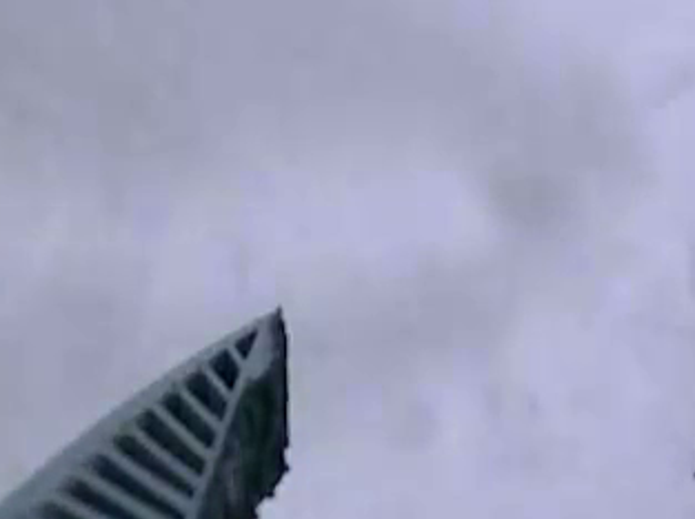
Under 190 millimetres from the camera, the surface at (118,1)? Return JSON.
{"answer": true}

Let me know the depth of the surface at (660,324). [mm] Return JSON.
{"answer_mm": 153}

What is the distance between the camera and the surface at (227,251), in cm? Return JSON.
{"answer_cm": 14.6}

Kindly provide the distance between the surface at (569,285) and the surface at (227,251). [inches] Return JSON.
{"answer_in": 2.0}

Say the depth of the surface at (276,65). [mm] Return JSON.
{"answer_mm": 140}

